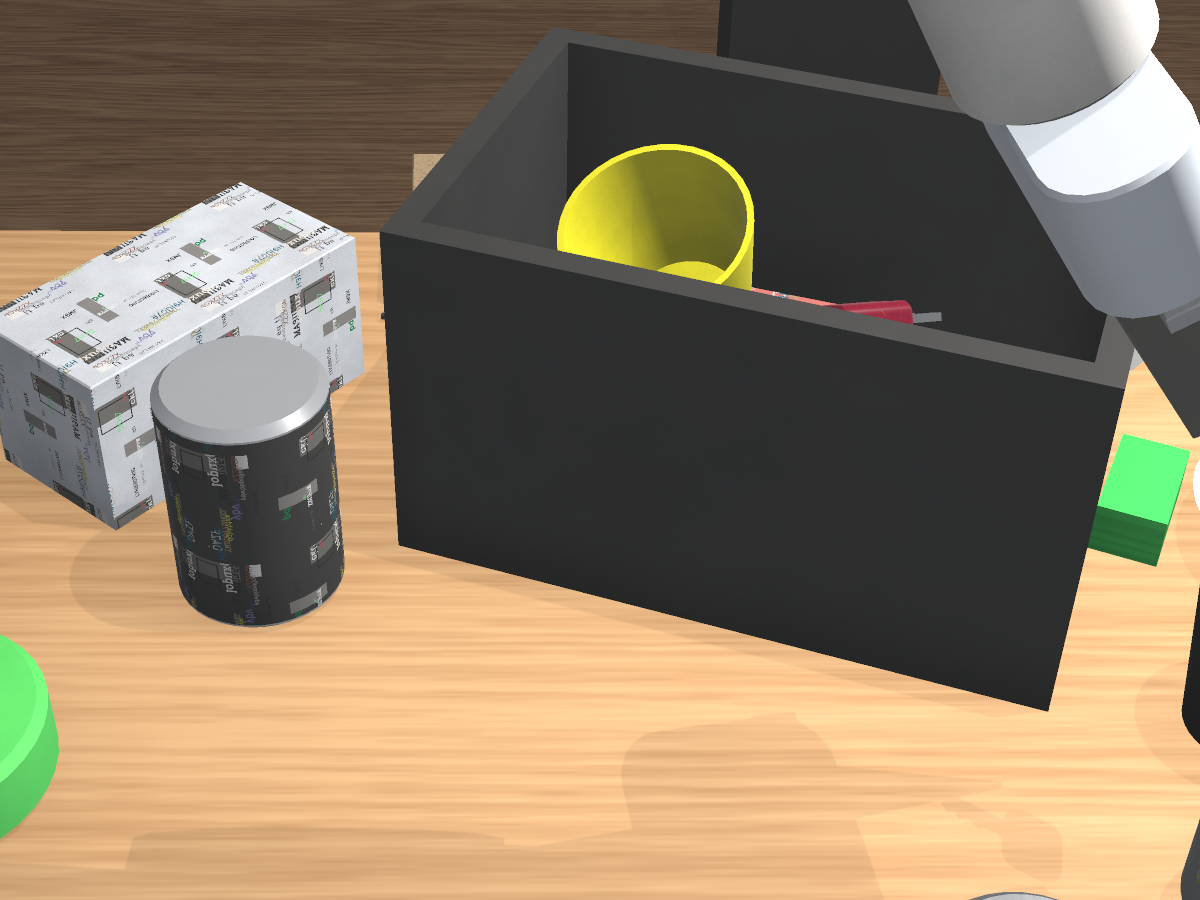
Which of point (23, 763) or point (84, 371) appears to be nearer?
point (23, 763)

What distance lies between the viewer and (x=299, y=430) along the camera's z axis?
777 millimetres

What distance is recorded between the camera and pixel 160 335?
86.3 cm

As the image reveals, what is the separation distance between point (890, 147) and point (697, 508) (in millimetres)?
206

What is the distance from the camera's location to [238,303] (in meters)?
0.89

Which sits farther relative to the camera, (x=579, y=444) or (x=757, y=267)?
(x=757, y=267)

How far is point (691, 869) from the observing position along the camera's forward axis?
73.5 centimetres

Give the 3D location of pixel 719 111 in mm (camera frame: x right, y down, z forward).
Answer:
(57, -161, 904)

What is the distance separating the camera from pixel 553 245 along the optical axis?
37.78 inches

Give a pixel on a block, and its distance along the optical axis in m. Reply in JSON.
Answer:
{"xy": [1138, 499], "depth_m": 0.875}

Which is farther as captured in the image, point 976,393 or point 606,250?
point 606,250

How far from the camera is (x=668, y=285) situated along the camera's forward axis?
0.75 m

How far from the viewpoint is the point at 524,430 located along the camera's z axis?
81.1 centimetres

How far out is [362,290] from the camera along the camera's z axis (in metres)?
1.04

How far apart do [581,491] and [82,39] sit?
200.3 cm

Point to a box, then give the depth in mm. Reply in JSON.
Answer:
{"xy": [149, 316], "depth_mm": 875}

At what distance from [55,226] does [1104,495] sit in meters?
1.63

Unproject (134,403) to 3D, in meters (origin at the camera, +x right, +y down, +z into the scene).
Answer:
(-0.210, -0.021, 0.857)

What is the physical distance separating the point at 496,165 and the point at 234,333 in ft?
0.49
